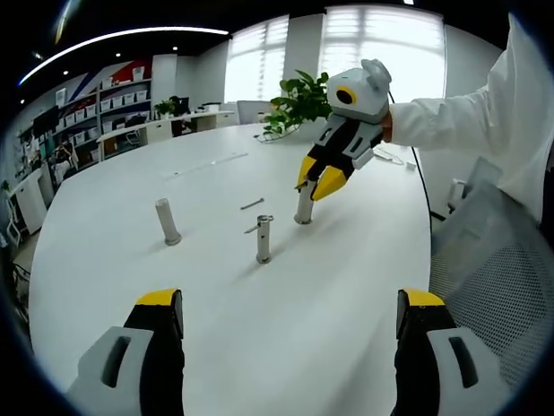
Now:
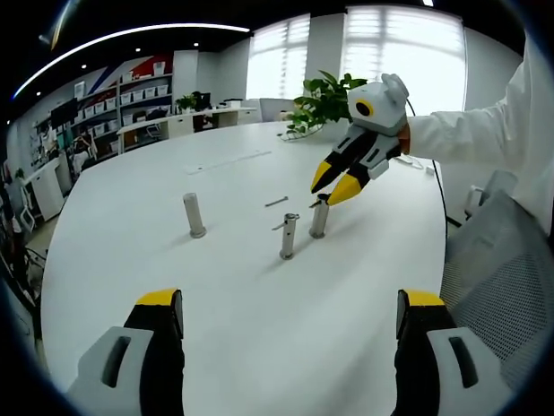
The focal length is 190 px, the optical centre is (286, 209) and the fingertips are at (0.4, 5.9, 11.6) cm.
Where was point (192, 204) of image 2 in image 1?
[164, 210]
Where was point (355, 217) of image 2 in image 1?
[337, 215]
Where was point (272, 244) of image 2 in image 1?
[249, 247]
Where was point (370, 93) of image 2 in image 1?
[352, 80]
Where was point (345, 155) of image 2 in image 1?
[328, 147]
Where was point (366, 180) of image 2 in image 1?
[350, 171]
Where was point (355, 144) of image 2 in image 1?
[337, 135]
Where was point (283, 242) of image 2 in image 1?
[258, 245]
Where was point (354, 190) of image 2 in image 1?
[339, 183]
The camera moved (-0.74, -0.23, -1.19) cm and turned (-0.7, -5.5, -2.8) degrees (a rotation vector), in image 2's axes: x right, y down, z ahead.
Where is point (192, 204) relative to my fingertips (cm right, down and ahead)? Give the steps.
In image 1: (164, 210)
Lens distortion: too large to triangulate
Estimated depth ≈ 23.3 cm
Right of the camera ≈ -12.7 cm
Down from the camera ≈ -0.7 cm
From the fingertips = (right, down, depth) - fingertips = (-12.7, -0.7, 23.3) - (0.4, 5.9, 11.6) = (-13.1, -6.6, 11.7) cm
Between the fingers? no
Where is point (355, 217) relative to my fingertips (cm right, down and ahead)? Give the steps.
In image 1: (337, 215)
Lens distortion: small
With the camera's turn undone = (337, 215) rotated by (0.7, 5.5, 2.8) degrees = (357, 216)
Disparity in x = 357 - 355 = 2 px, too small to triangulate
Estimated depth ≈ 33.4 cm
Right of the camera ≈ 12.7 cm
Down from the camera ≈ 1.4 cm
From the fingertips = (right, down, depth) - fingertips = (12.7, 1.4, 33.4) - (0.4, 5.9, 11.6) = (12.3, -4.5, 21.8) cm
Between the fingers? no
